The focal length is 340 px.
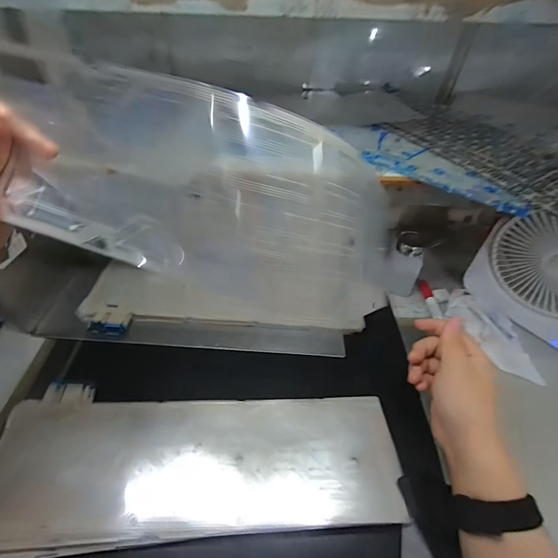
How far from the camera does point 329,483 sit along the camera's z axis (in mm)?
366

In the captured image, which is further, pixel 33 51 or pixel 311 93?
pixel 311 93

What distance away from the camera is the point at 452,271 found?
670mm

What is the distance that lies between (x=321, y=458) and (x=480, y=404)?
17.1cm

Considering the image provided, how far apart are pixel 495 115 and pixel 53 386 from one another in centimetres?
72.9

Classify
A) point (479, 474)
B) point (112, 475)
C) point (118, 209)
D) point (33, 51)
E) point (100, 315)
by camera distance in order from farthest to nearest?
point (100, 315) > point (112, 475) > point (479, 474) > point (118, 209) > point (33, 51)

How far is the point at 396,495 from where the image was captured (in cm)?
36.3

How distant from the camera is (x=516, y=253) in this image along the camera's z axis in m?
0.529

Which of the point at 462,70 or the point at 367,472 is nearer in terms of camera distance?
the point at 367,472

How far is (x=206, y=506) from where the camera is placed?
34.6 cm

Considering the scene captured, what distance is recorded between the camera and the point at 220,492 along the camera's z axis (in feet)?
1.160

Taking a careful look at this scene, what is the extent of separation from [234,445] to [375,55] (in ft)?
2.008

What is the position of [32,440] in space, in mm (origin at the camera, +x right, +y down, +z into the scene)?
(-281, 183, 373)

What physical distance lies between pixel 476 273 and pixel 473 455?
13.67 inches

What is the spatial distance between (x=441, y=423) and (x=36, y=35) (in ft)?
1.406

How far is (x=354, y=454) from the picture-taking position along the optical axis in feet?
1.260

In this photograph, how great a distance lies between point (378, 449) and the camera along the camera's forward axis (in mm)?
394

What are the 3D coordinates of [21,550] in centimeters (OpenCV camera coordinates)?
(-24.1, 25.2, 30.7)

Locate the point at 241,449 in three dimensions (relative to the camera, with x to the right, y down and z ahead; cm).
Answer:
(-4.2, 18.9, 37.7)

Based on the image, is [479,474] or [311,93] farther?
[311,93]

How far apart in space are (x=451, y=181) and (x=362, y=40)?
1.082 feet

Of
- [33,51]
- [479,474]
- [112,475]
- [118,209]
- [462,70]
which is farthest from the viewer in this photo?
[462,70]

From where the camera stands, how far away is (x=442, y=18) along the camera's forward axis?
0.275 meters
